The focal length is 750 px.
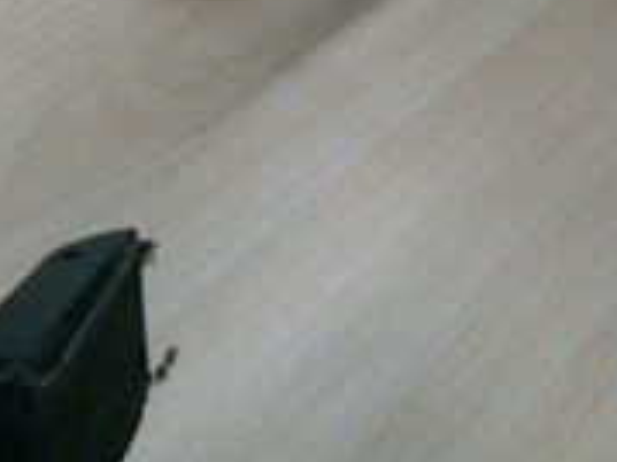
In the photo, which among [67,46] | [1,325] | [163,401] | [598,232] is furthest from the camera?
[67,46]

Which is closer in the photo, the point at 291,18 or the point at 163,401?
the point at 163,401

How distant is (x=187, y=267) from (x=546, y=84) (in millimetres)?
132

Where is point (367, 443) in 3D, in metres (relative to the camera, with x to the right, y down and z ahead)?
(0.014, 0.049, 0.173)

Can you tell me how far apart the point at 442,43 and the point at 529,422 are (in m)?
0.131

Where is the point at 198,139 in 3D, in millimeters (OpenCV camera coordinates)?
(-32, -27, 221)

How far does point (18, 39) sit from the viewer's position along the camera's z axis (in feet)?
0.793

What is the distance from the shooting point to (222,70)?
0.781 ft

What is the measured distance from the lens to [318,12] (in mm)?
256

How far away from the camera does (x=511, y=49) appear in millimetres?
250

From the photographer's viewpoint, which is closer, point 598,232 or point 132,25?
point 598,232

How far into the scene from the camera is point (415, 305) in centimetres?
19.4

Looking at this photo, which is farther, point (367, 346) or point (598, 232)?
point (598, 232)

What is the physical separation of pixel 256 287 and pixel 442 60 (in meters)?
0.105

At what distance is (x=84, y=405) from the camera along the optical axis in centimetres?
7.8

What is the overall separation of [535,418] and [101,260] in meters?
0.125

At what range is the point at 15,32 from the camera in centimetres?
24.4

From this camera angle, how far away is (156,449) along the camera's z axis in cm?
17.0

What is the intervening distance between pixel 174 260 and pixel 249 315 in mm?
26

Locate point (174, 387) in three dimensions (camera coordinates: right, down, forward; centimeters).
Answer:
(-3.2, 3.7, 17.8)

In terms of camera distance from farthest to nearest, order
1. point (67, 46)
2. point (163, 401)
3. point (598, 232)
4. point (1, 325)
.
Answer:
point (67, 46) → point (598, 232) → point (163, 401) → point (1, 325)

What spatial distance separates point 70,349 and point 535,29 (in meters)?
0.225

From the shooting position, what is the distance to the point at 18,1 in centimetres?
25.2
